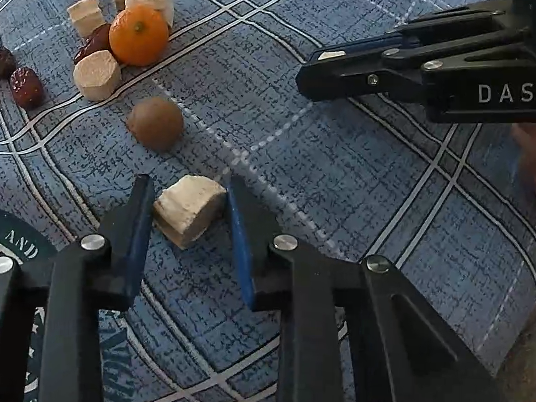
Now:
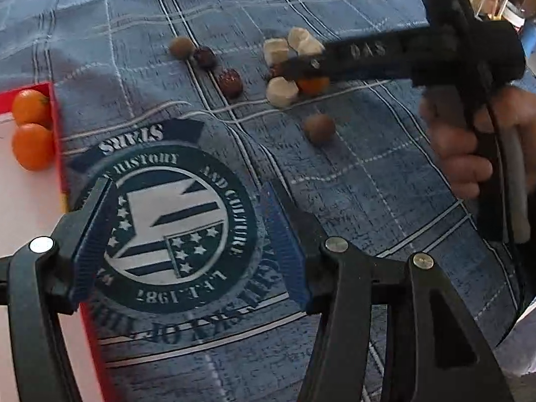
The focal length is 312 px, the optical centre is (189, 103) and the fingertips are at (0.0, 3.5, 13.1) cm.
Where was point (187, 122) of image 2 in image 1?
out of view
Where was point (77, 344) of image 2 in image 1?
out of view
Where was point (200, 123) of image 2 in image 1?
out of view
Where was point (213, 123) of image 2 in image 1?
out of view
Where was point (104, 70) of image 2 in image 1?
out of view
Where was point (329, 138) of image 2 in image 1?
[178, 131]
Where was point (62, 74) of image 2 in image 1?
out of view
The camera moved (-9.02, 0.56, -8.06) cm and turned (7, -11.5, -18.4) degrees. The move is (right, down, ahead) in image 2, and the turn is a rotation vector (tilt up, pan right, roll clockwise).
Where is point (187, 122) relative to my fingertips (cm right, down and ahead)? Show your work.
Same point in image 1: out of view, so can't triangulate
Depth ≈ 22.6 cm
Right of the camera = (x - centre x) * depth / focal length = (187 - 189) * 22.6 / 312 = -0.1 cm
Down from the camera = (y - centre y) * depth / focal length = (122 - 103) * 22.6 / 312 = 1.4 cm
From the fingertips = (right, down, depth) - fingertips = (-0.1, 1.4, 22.6) - (0.0, 3.5, 13.1) = (-0.1, -2.1, 9.5) cm
Between the fingers? no
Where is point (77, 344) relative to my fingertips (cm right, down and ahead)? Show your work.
Same point in image 1: out of view, so can't triangulate
Depth ≈ 12.4 cm
Right of the camera ≈ -6.1 cm
Down from the camera ≈ 13.1 cm
From the fingertips = (right, down, depth) - fingertips = (-6.1, 13.1, 12.4) - (0.0, 3.5, 13.1) = (-6.1, 9.6, -0.7) cm
Between the fingers? no
